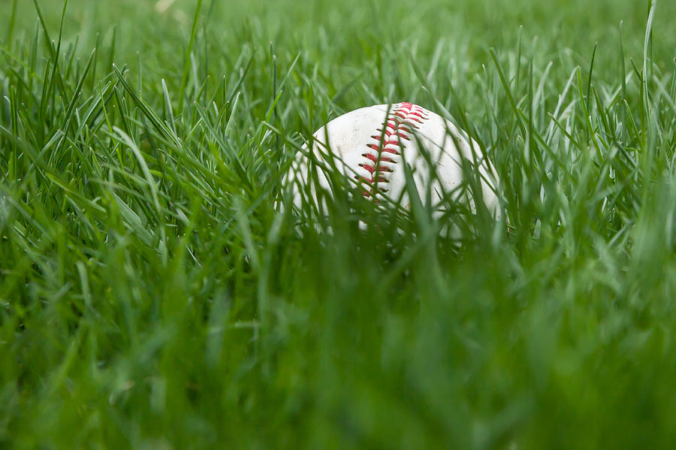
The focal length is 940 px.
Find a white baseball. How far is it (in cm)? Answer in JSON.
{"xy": [388, 149], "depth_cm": 31.5}
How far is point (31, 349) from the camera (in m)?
0.257
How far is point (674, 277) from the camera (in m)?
0.256
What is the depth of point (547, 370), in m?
0.226
